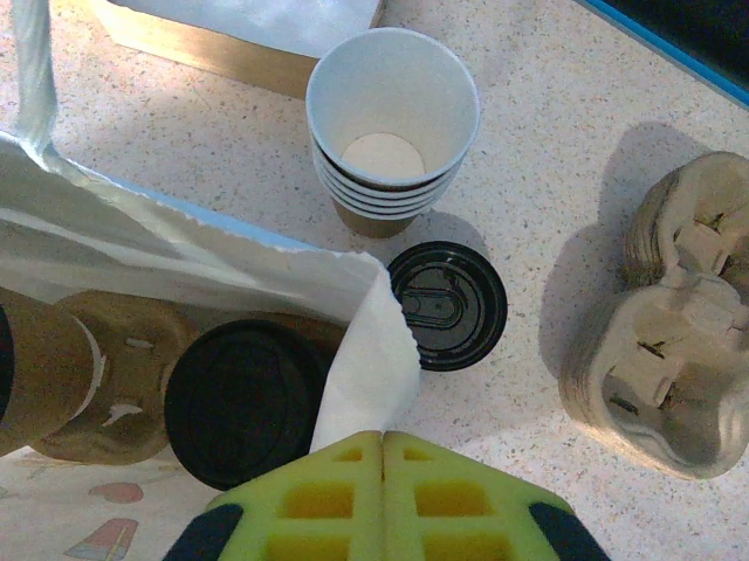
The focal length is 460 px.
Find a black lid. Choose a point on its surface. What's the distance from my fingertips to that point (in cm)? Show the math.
Where the fingertips would meet: pixel (383, 455), depth ≈ 9.3 cm
Black lid: pixel (448, 289), depth ≈ 33.1 cm
Ahead = object depth − fingertip depth = 33.1 − 9.3 = 23.8 cm
Right of the fingertips ≈ 5.1 cm
Down from the fingertips ≈ -3.2 cm
Total distance = √(ahead² + right² + down²) = √(23.8² + 5.1² + (-3.2)²) = 24.5 cm
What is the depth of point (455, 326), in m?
0.328
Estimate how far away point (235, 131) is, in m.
0.374
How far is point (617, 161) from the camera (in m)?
0.392
